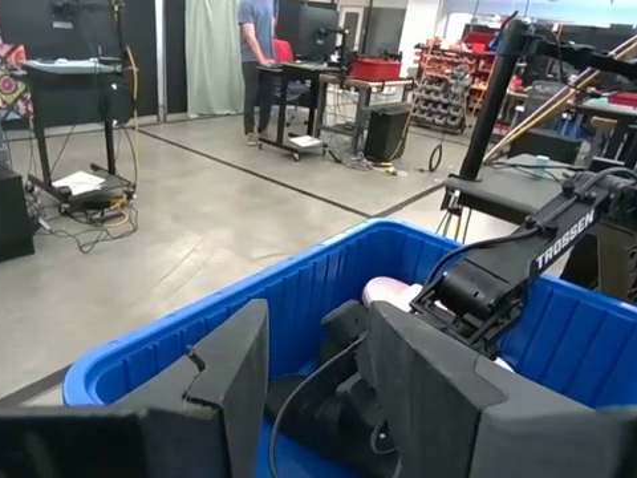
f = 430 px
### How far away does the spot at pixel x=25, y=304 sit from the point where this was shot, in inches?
80.7in

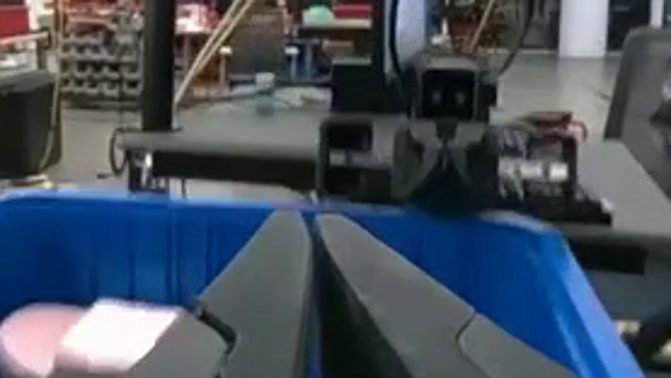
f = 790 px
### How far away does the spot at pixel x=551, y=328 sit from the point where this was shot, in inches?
18.3in

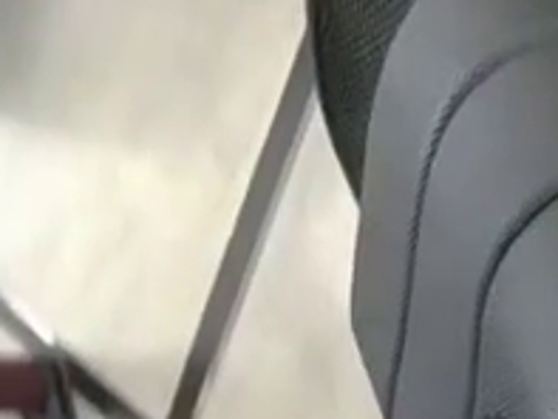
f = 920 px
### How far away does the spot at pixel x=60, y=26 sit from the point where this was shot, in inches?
97.7in

